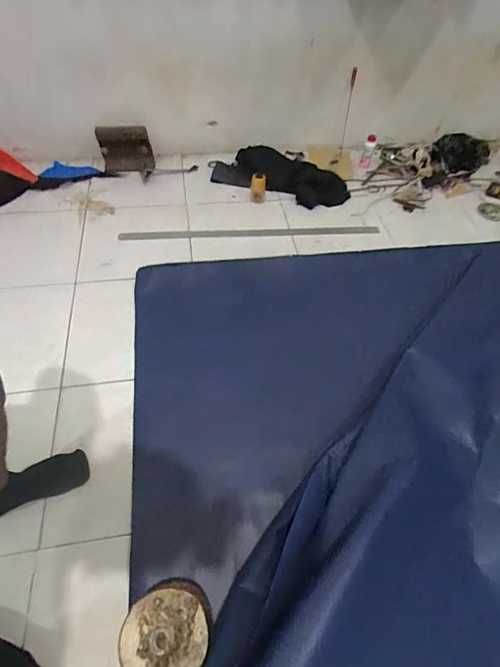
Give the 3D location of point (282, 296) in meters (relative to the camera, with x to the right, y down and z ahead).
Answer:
(0.114, -0.131, 1.320)

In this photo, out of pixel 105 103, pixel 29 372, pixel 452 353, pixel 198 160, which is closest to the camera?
pixel 29 372

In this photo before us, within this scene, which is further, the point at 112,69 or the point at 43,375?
the point at 112,69

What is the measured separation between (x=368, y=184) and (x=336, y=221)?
0.923 ft

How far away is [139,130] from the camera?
1.550 m

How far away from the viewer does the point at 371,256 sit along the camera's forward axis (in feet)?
4.458

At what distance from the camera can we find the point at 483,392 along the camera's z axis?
3.653ft

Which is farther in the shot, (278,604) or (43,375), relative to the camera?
(43,375)

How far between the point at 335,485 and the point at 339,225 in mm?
1126

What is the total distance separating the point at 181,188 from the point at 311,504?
1.348m

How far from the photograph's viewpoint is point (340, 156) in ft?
5.924

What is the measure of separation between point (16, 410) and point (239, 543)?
66.9cm

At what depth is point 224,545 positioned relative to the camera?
0.858m

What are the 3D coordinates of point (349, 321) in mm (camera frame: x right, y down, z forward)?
(335, -42, 1256)

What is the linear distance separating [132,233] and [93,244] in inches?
5.72

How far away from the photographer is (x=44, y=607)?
30.33 inches

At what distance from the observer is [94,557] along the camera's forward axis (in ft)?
2.741

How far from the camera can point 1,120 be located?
1506mm

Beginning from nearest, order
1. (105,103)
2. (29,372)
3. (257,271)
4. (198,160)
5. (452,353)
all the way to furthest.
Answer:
(29,372) → (452,353) → (257,271) → (105,103) → (198,160)

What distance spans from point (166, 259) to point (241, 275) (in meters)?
0.278

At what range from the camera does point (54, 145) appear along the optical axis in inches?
62.66

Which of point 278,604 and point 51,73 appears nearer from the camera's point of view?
point 278,604

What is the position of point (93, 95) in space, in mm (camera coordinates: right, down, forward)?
(-619, -938, 1478)
